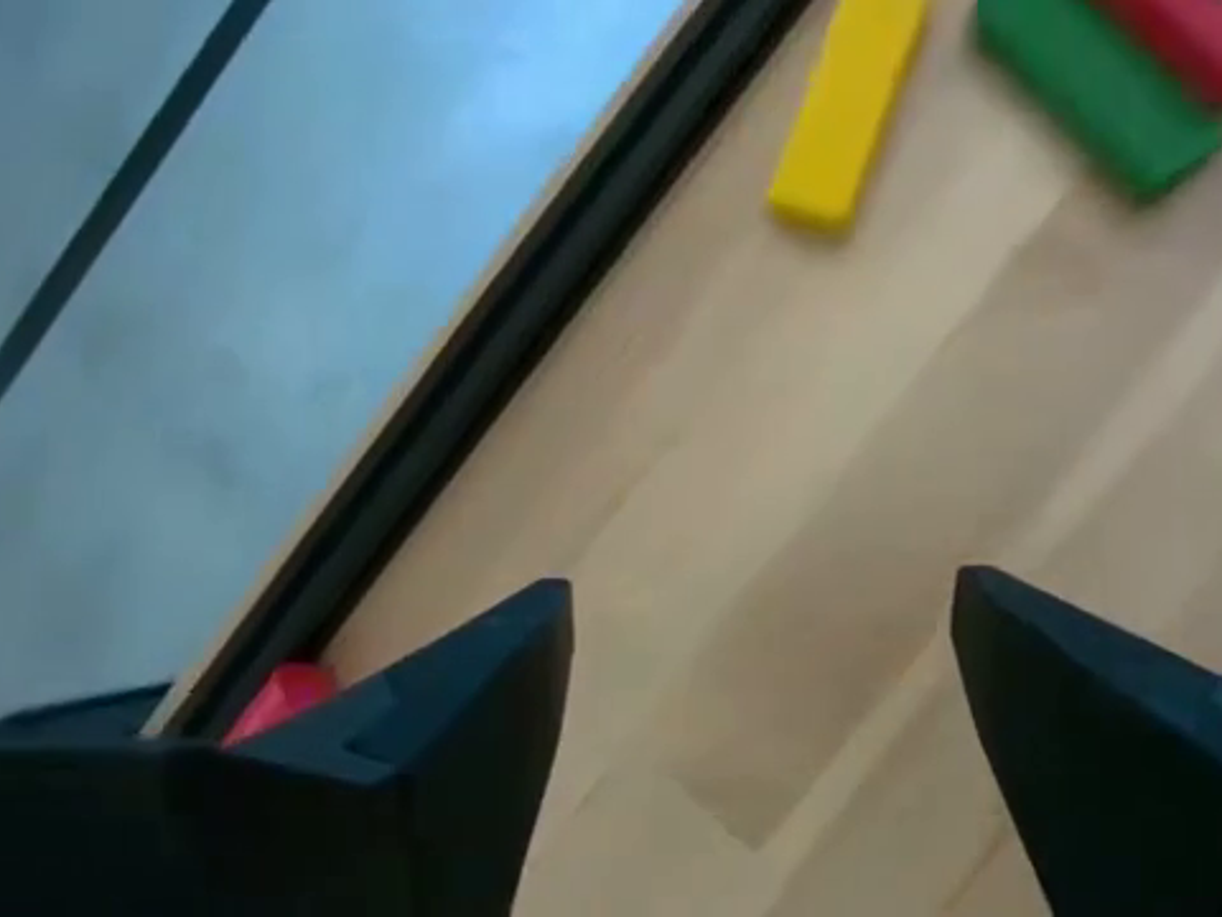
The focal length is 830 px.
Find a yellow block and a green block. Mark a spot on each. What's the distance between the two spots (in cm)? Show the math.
Yellow block: pixel (869, 49), depth ≈ 23.7 cm
Green block: pixel (1141, 126), depth ≈ 21.7 cm
Offset across the image ≈ 7.4 cm
Depth offset = 23.7 − 21.7 = 2.0 cm
Straight-line distance = √(offset across the image² + depth offset²) = √(7.4² + 2.0²) = 7.7 cm
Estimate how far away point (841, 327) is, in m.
0.25
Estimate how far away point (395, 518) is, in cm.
26.8
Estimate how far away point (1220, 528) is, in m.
0.21
